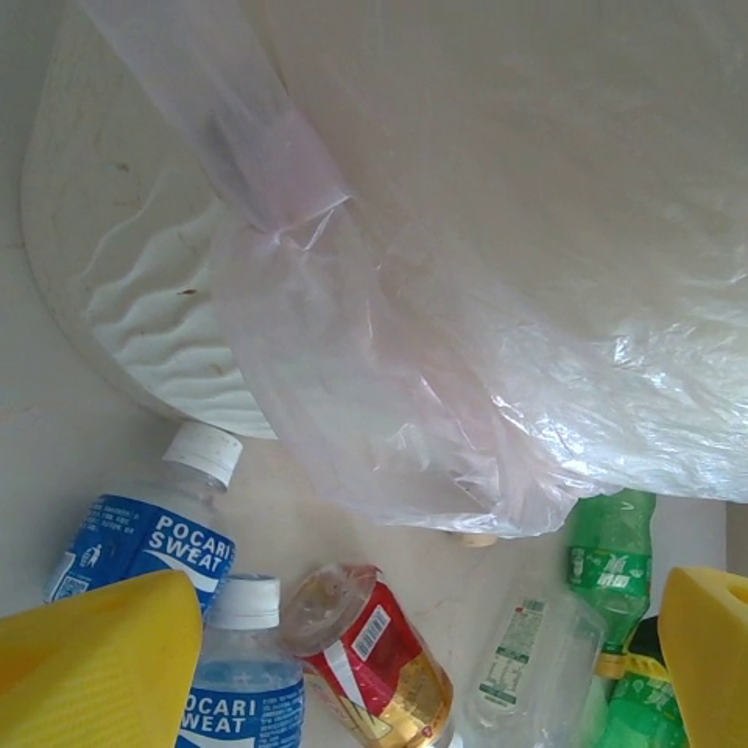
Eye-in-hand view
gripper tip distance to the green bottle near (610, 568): 420 millimetres
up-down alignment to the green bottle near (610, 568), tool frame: Down by 267 millimetres
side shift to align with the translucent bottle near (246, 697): Left by 73 millimetres
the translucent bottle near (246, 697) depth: 252 millimetres
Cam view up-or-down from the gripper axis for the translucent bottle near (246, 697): Down
